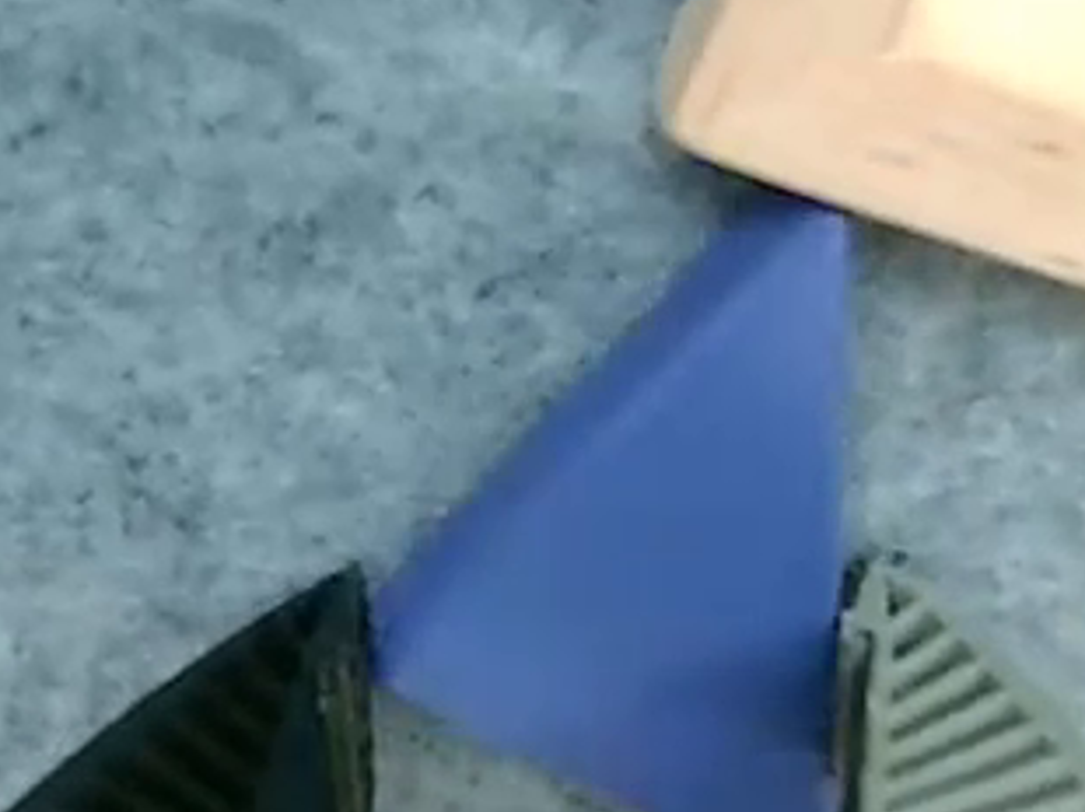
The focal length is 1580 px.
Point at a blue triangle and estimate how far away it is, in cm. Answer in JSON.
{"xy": [652, 568], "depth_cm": 11.0}
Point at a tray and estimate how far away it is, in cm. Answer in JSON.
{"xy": [1041, 215], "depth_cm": 9.2}
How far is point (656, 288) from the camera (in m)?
0.104
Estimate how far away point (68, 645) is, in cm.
12.3
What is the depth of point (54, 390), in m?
0.109
